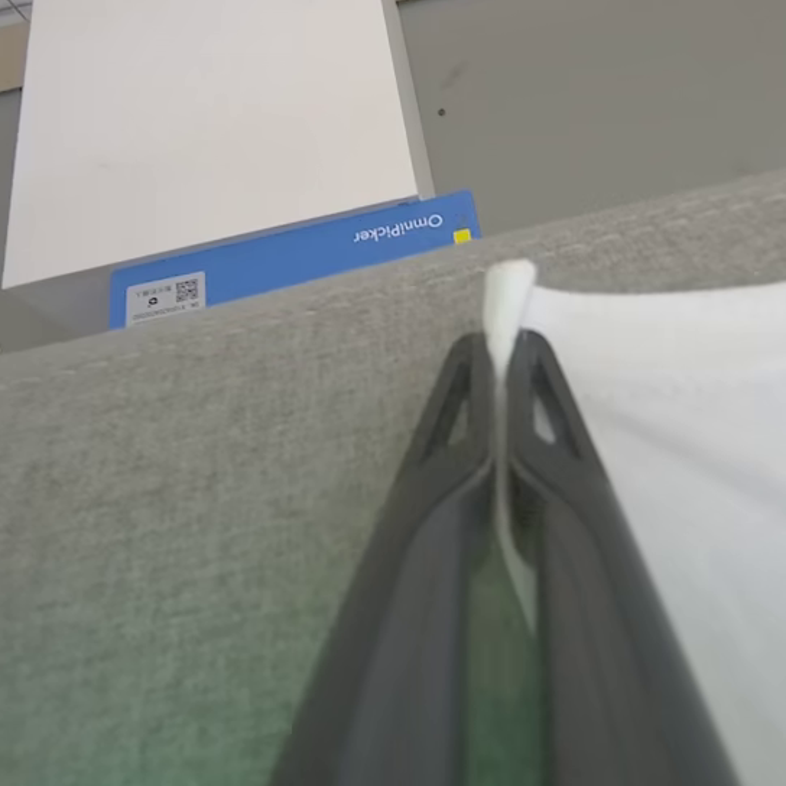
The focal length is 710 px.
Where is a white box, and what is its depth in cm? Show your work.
Position in the image: (217, 93)
Opposite edges: (19, 135), (402, 45)
Size in the image = sqrt((402 - 19)^2 + (135 - 45)^2) = 393 px
True size: about 22.7 cm
Depth = focal length * true size / size in the image = 710 * 22.7 / 393 = 41.0 cm
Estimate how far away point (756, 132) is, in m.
0.528
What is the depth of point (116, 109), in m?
0.400
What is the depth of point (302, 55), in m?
0.398
